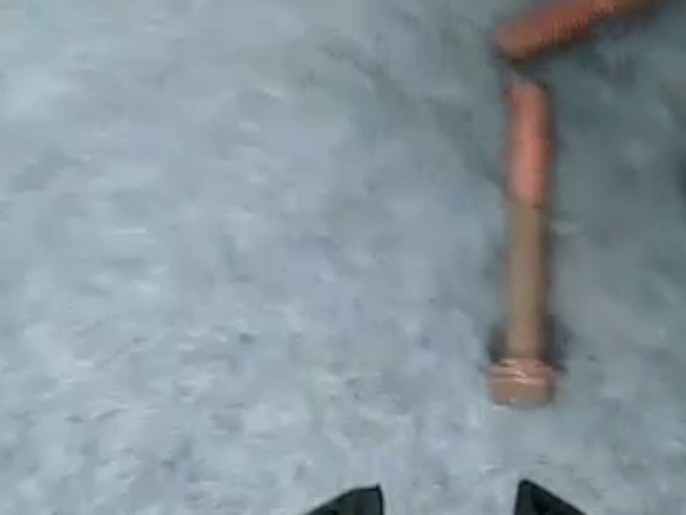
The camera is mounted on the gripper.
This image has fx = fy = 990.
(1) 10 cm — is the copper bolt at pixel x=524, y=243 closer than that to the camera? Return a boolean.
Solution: False
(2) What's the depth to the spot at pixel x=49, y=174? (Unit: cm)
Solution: 25.9 cm
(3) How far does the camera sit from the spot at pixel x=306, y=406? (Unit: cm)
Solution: 24.4 cm
